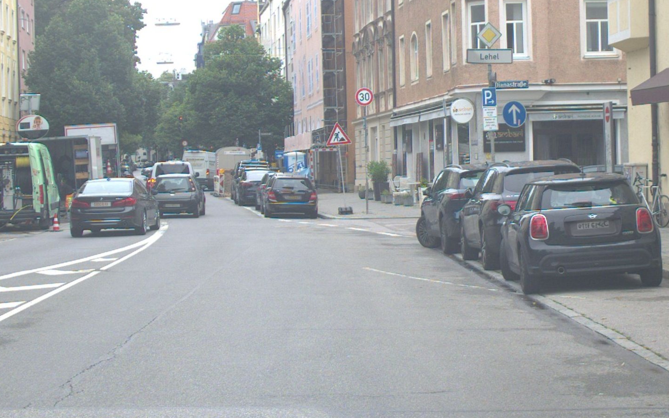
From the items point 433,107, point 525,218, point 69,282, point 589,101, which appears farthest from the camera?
point 433,107

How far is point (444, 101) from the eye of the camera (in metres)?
59.9

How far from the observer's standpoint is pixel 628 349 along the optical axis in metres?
14.0

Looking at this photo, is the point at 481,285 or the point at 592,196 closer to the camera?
the point at 592,196

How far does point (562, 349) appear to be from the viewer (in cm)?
1410

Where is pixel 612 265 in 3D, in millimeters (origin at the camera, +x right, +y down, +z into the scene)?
(3317, 663, 19090)

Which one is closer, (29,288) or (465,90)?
(29,288)

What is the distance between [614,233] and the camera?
63.1 feet

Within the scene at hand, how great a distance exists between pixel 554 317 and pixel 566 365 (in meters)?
4.41

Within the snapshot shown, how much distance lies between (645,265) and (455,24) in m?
39.5

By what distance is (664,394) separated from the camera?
1122cm

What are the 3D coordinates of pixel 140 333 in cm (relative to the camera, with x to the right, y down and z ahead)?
(-187, 120, 1543)

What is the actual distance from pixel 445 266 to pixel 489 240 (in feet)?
3.89

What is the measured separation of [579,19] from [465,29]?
3850mm

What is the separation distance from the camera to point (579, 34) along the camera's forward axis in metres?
51.8

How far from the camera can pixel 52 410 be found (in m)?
10.4

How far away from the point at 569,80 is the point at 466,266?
2638cm

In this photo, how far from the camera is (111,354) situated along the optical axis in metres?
13.8

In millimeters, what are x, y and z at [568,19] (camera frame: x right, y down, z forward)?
(7597, -6092, 51758)

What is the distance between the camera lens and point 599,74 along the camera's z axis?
51894 millimetres

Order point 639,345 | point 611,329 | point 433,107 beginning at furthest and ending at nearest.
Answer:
point 433,107 → point 611,329 → point 639,345

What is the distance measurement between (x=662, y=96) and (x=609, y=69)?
20.3 m

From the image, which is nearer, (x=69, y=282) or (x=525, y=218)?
(x=525, y=218)
